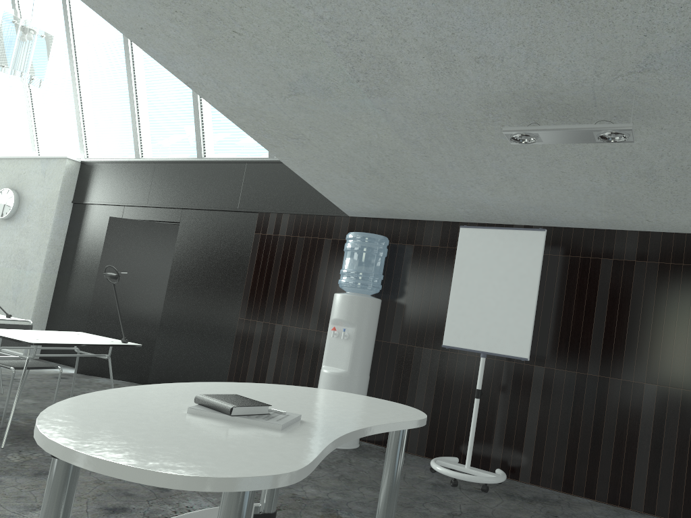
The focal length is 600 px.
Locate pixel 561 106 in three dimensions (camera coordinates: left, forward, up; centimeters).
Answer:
(-110, 304, 78)

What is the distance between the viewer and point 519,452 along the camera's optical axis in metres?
4.62

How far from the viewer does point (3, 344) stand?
4477 millimetres

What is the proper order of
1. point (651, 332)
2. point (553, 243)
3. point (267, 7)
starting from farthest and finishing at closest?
point (553, 243) → point (651, 332) → point (267, 7)

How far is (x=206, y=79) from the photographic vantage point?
358 cm

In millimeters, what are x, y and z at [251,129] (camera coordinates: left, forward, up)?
(652, 4147, 900)

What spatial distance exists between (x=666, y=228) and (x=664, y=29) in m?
2.31

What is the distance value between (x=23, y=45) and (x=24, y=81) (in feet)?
0.85

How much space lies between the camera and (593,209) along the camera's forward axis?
4.24 meters

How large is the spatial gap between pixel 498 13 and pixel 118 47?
5.80m

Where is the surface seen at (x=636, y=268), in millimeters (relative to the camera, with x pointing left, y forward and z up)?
(-2142, 4413, -67)

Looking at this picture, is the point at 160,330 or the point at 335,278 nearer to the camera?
the point at 335,278

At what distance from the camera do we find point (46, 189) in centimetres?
757

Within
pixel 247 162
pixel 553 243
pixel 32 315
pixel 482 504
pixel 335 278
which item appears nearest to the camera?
pixel 482 504

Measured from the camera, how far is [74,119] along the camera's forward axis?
7.66 metres

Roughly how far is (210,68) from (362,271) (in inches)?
84.8

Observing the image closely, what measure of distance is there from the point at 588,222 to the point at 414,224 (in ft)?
4.79

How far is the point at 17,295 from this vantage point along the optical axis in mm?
7465

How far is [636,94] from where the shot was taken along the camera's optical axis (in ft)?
9.20

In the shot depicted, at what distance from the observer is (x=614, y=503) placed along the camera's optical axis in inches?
169

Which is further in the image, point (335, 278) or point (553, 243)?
point (335, 278)

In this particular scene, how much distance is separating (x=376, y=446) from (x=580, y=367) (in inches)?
71.1

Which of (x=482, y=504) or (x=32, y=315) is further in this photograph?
(x=32, y=315)
